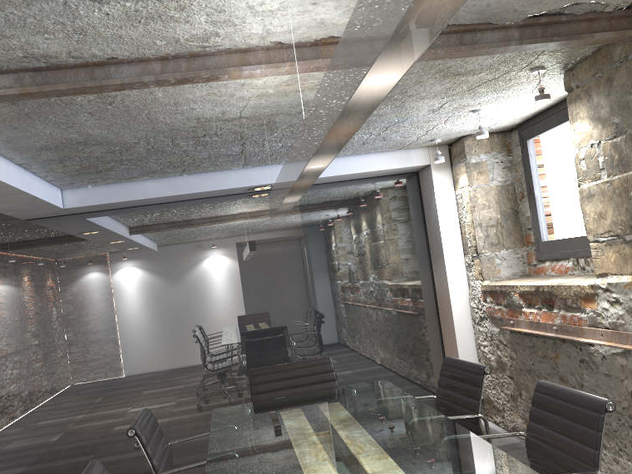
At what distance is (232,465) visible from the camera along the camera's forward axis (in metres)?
2.54

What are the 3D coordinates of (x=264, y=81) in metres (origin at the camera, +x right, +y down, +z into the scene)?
(-0.22, -0.65, 3.12)

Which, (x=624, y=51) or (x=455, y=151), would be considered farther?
(x=455, y=151)

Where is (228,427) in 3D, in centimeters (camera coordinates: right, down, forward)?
(-38, 83, 322)

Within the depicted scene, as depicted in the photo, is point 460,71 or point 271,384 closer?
point 460,71

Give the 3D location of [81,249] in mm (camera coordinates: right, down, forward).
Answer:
(-1773, 98, 5658)

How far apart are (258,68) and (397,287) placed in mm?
3518

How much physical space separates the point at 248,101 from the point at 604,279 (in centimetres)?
191

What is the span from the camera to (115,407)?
5.61 m

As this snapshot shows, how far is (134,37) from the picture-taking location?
2.39 metres

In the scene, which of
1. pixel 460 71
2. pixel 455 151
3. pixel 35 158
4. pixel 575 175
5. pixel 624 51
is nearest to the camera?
pixel 624 51

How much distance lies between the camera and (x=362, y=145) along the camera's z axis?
5161 mm

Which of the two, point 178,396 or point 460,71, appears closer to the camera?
point 460,71

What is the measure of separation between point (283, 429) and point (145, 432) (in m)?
0.54

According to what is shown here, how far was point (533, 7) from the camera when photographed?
2.60m

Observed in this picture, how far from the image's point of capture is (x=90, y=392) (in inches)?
220

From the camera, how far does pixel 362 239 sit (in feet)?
19.3

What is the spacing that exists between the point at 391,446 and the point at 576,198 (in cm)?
263

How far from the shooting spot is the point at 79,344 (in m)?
5.61

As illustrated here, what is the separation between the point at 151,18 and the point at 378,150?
3375mm

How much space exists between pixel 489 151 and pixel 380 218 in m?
1.06

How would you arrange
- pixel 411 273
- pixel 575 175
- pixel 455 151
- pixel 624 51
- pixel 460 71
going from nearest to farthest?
1. pixel 624 51
2. pixel 460 71
3. pixel 575 175
4. pixel 455 151
5. pixel 411 273

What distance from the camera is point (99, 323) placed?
564 cm
